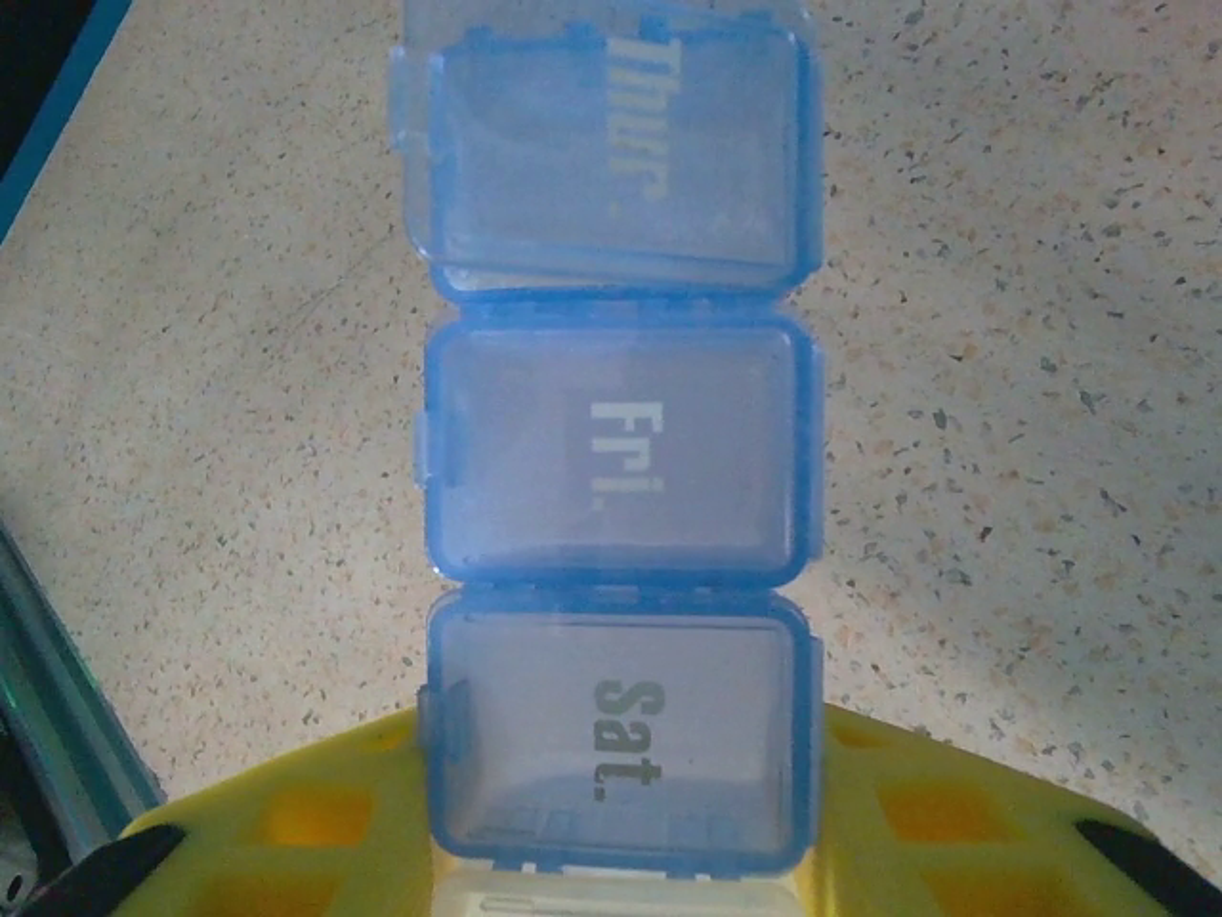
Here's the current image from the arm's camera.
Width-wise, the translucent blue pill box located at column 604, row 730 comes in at 27 millimeters.
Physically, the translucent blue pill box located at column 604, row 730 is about 40 millimeters in length.
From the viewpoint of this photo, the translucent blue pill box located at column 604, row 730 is 73 millimeters away.
